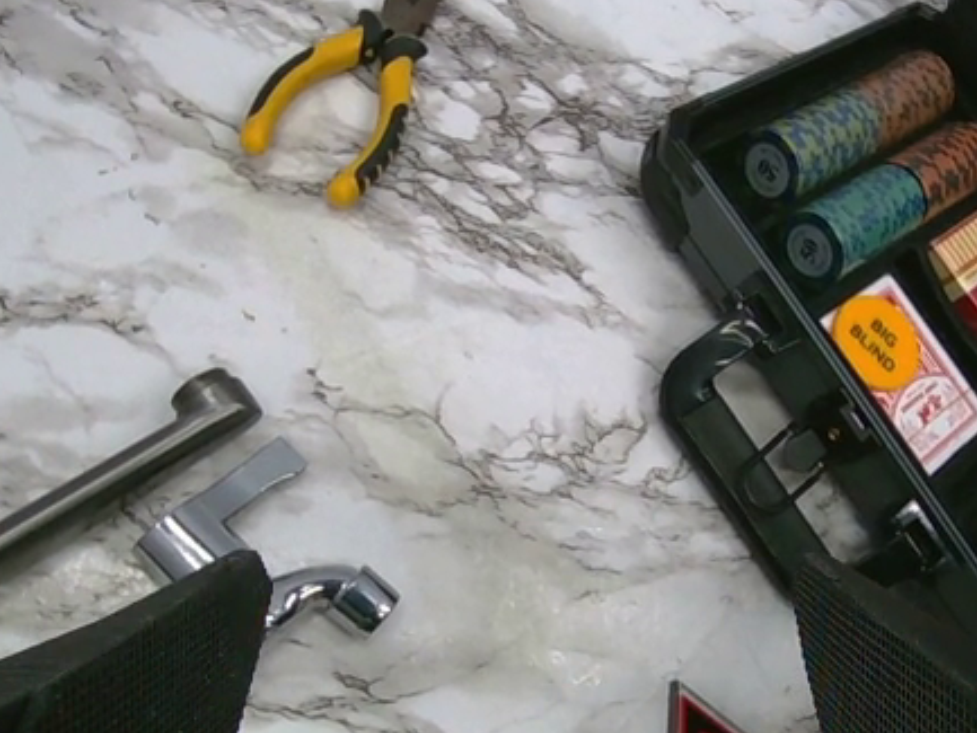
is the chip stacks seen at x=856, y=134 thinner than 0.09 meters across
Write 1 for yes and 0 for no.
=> 1
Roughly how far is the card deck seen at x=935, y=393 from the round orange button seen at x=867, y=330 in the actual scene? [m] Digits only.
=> 0.048
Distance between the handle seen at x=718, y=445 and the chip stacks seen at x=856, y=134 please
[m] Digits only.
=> 0.182
